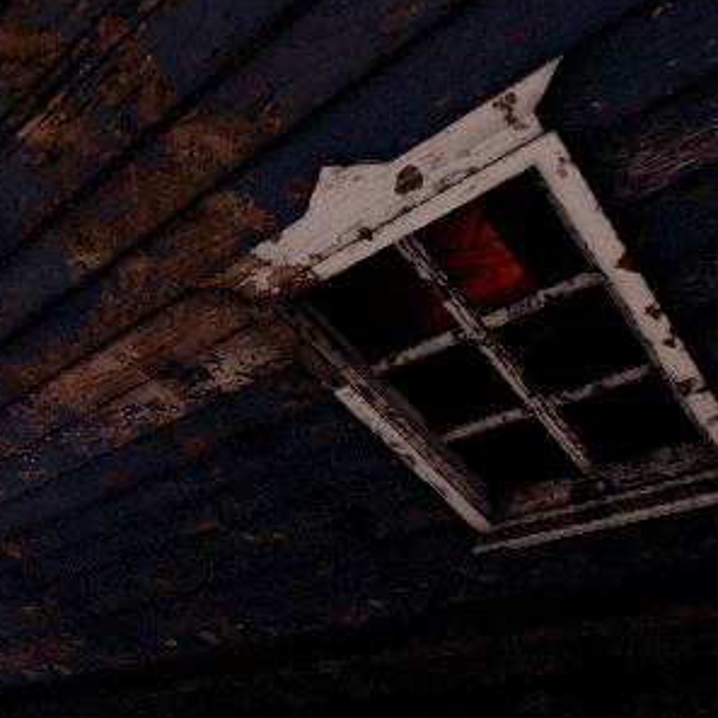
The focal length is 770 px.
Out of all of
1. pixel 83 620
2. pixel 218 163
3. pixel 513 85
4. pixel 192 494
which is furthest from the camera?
pixel 83 620

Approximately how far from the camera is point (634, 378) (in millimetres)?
2613

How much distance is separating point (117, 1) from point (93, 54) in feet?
0.44

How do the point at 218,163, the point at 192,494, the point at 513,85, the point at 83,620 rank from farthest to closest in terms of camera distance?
1. the point at 83,620
2. the point at 192,494
3. the point at 218,163
4. the point at 513,85

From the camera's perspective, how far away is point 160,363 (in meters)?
2.62

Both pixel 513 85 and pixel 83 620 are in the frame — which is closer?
pixel 513 85

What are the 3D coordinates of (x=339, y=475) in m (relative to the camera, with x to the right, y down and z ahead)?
(-0.09, 0.46, 3.02)

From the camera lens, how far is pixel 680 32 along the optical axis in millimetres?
1829

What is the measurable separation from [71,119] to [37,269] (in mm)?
562

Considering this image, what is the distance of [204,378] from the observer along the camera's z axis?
2.67 metres

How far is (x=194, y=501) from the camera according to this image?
10.7 ft

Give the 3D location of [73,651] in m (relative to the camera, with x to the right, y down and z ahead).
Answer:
(-1.93, 1.98, 4.77)

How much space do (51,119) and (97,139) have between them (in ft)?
0.40

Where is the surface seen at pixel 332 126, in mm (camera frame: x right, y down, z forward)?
(-86, -541, 1995)

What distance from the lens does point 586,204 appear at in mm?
2069

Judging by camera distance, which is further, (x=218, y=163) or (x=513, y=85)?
(x=218, y=163)

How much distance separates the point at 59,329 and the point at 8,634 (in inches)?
124

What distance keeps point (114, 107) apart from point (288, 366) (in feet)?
3.25

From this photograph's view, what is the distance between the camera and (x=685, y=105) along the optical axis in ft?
6.37

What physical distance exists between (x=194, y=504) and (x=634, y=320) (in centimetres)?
188

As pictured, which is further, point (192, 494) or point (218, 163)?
point (192, 494)

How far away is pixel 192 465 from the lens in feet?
10.1

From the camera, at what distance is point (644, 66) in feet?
6.16
